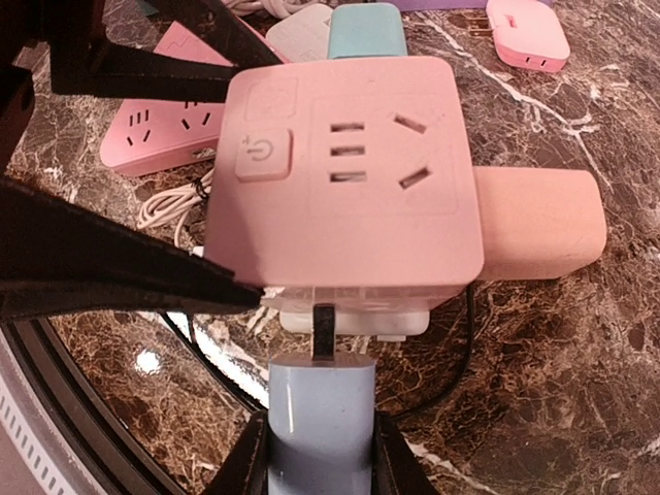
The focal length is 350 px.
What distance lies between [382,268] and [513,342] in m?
0.140

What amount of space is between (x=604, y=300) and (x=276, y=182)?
19.8cm

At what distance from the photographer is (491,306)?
0.170 meters

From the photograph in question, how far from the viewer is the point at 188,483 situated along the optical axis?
0.172 metres

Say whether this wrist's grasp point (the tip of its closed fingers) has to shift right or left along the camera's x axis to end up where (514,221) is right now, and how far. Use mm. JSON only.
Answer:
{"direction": "right", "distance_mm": 47}

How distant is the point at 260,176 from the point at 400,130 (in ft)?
0.105

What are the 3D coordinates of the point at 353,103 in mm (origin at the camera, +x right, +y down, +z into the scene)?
(8, -33, 77)

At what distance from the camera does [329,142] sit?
0.075 m

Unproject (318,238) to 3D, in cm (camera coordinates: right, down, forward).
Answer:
(0.0, -0.2, 6.9)

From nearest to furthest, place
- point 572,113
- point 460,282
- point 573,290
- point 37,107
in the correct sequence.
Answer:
point 460,282
point 573,290
point 572,113
point 37,107

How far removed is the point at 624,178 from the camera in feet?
0.556

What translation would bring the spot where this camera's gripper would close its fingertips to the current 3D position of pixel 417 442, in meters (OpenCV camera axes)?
(0.050, 0.049, 0.067)

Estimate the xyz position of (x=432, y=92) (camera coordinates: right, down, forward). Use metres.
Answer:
(0.026, -0.037, 0.075)

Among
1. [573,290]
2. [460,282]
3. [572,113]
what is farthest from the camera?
[572,113]

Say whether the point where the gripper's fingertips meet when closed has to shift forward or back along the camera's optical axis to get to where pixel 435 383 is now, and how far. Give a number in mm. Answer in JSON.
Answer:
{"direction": "forward", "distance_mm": 73}

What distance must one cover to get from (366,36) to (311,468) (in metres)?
0.124

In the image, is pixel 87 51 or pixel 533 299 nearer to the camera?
pixel 87 51

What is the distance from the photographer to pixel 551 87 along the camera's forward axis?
19.1 centimetres

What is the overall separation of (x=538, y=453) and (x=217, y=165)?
0.207m

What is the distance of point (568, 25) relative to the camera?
0.655ft

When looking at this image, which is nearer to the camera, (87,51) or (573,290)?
(87,51)

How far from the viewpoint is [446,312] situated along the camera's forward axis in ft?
0.569

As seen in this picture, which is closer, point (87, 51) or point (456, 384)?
point (87, 51)

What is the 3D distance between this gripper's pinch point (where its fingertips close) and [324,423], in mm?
22

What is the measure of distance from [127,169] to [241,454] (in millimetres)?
196

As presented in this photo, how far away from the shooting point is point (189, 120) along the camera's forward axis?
18.8cm

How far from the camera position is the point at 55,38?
0.240 ft
